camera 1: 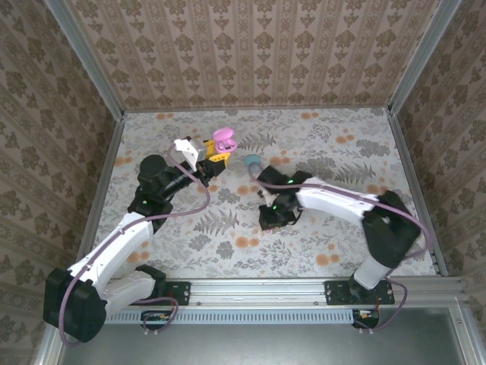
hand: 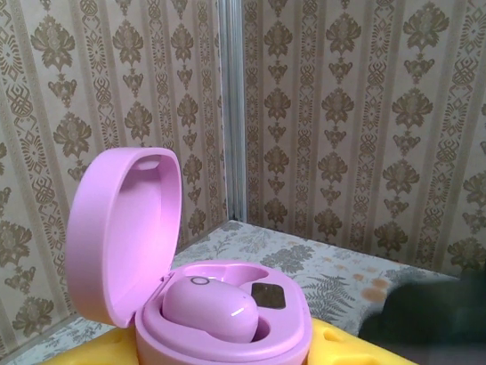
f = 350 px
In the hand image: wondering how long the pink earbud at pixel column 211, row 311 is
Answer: Roughly 2 centimetres at its longest.
